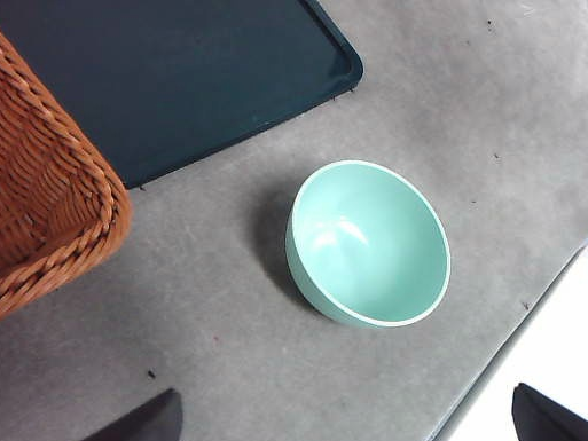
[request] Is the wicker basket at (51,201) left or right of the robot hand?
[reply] left
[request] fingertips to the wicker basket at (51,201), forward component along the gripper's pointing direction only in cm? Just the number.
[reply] 17.4
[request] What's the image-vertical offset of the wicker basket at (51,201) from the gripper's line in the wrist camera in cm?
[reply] up: 1.0
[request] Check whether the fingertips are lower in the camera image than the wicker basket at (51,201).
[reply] yes
